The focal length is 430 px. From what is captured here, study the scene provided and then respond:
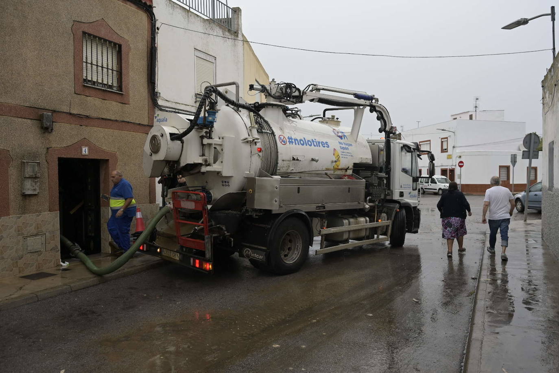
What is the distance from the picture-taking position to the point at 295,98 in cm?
820

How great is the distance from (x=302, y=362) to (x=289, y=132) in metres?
4.73

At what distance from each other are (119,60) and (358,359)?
7.98 metres

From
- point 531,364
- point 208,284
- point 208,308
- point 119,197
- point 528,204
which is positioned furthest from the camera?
point 528,204

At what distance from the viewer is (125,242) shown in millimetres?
8336

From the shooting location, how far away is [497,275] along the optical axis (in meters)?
6.91

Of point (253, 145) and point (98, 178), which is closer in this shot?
point (253, 145)

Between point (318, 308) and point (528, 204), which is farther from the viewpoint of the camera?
point (528, 204)

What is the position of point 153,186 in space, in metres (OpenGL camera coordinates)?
(-2.95, 0.00, -9.92)

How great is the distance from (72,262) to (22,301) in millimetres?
2334

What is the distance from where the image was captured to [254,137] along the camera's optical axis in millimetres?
6980

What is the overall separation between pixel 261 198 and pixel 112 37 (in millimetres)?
5119

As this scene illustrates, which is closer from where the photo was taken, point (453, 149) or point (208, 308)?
point (208, 308)

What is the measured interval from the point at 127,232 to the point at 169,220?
1.59 metres

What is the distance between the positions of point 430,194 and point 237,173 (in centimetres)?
3044

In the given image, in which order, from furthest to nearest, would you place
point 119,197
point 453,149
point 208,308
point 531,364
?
point 453,149, point 119,197, point 208,308, point 531,364

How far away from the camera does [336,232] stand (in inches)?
330

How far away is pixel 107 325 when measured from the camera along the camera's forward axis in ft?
16.1

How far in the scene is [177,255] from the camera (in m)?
6.69

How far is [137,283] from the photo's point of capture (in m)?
6.79

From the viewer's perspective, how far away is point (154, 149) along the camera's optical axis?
6785mm

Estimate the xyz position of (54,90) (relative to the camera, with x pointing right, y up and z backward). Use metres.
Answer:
(-4.04, 1.72, -7.64)

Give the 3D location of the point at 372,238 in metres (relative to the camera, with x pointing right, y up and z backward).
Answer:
(2.11, -1.16, -9.61)
